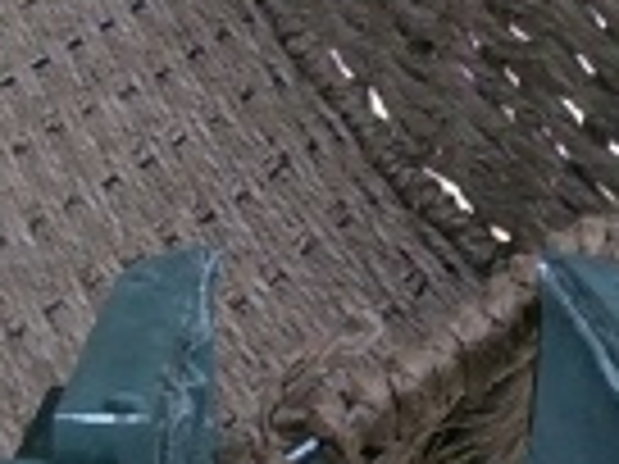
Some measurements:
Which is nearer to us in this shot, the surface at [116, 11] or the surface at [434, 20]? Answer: The nearer one is the surface at [434, 20].
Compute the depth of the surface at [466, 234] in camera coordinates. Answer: The surface at [466, 234] sits about 0.229 meters away.
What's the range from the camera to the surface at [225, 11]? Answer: It's about 0.278 meters away.
